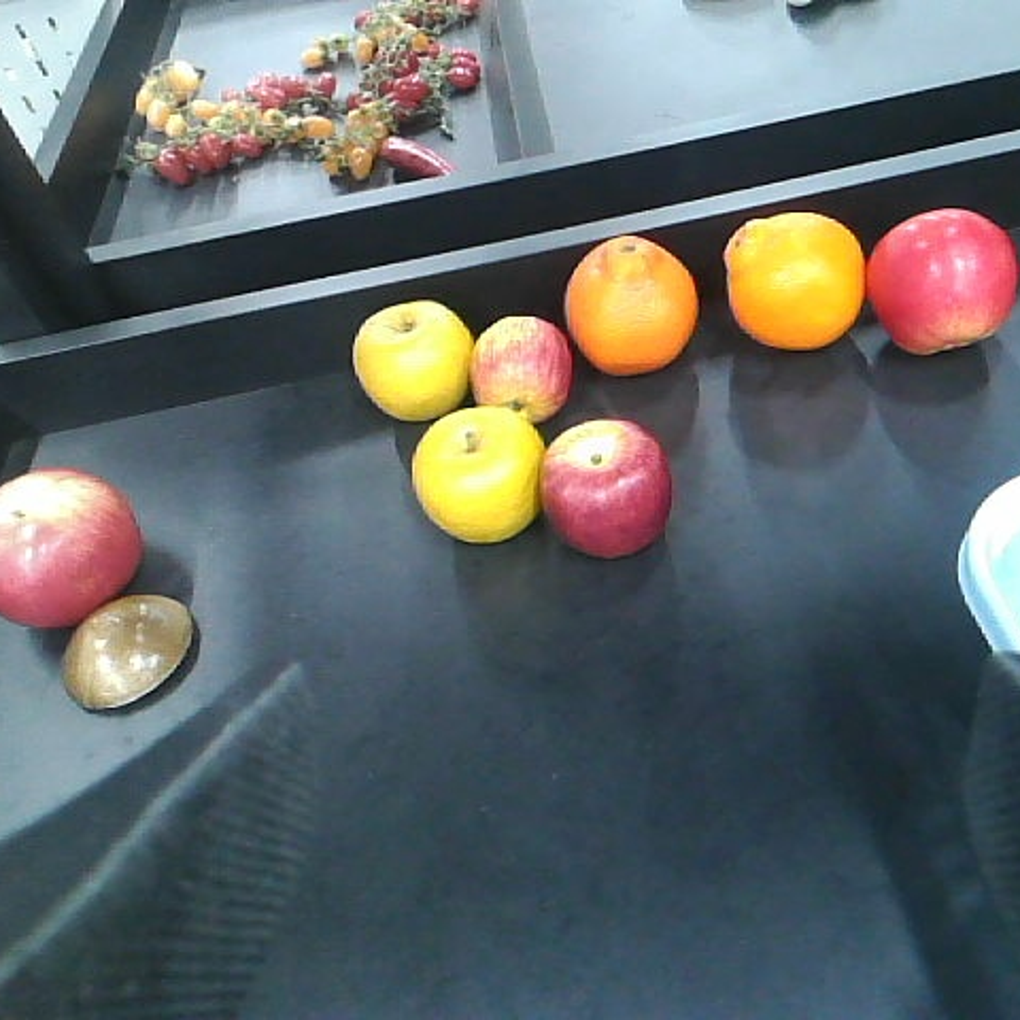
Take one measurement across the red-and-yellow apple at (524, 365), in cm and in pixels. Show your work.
Physical span ≈ 6.5 cm
Edges: (475, 349), (570, 381)
Span in pixels = sqrt((570 - 475)^2 + (381 - 349)^2) = 100 px
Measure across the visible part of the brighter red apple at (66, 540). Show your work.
Physical span ≈ 9.1 cm
Edges: (66, 468), (66, 625)
Span in pixels = 625 - 468 = 157 px
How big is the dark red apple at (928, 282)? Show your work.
Physical span ≈ 9.3 cm
Edges: (868, 298), (1016, 261)
Span in pixels = sqrt((1016 - 868)^2 + (298 - 261)^2) = 153 px
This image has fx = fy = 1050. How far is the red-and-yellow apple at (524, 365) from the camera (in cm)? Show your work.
Distance = focal length * physical span / span in pixels = 1050 * 6.5 / 100 = 68.2 cm
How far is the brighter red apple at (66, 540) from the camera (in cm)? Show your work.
Distance = focal length * physical span / span in pixels = 1050 * 9.1 / 157 = 60.9 cm
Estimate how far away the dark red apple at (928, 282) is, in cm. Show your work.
Distance = focal length * physical span / span in pixels = 1050 * 9.3 / 153 = 63.8 cm
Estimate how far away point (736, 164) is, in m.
0.834
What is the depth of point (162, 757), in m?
0.098
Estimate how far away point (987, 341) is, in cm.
71.4
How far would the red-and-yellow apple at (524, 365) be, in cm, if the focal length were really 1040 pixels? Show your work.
Distance = focal length * physical span / span in pixels = 1040 * 6.5 / 100 = 67.6 cm
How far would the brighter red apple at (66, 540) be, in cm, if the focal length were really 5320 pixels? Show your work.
Distance = focal length * physical span / span in pixels = 5320 * 9.1 / 157 = 308.4 cm
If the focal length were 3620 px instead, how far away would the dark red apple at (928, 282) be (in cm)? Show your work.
Distance = focal length * physical span / span in pixels = 3620 * 9.3 / 153 = 220.0 cm
